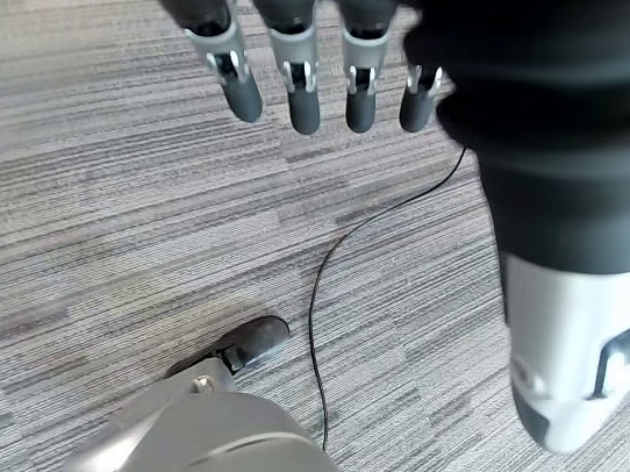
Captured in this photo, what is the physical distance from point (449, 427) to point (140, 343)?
1.843ft

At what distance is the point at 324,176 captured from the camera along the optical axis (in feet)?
2.043

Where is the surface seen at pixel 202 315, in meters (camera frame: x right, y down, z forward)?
(-0.169, 0.120, 0.553)

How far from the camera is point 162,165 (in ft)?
1.803

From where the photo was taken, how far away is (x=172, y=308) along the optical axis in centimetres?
54.3

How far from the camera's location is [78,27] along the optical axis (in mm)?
537

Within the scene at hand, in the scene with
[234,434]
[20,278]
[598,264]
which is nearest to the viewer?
[598,264]

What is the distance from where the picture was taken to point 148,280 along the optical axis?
0.538 m

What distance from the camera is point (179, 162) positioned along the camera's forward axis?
55.6cm

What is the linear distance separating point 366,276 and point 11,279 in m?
0.508

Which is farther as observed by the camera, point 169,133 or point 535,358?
point 169,133

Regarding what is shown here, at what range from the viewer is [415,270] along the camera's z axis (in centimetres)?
65.1

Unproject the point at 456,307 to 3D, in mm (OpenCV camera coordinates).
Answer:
(277, 140, 670)

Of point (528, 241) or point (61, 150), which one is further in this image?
point (61, 150)

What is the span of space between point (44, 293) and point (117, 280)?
8.7cm

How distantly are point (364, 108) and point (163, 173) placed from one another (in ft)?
1.578

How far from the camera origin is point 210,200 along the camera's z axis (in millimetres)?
563

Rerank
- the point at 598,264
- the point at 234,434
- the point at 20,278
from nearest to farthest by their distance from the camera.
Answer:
the point at 598,264 < the point at 234,434 < the point at 20,278

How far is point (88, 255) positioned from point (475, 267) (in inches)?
26.03

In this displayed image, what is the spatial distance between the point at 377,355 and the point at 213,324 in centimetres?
28.7

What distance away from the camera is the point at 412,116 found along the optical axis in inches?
5.53

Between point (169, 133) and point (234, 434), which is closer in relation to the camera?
point (234, 434)

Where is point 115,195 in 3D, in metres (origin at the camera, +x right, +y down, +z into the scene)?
(-0.284, -0.058, 0.532)
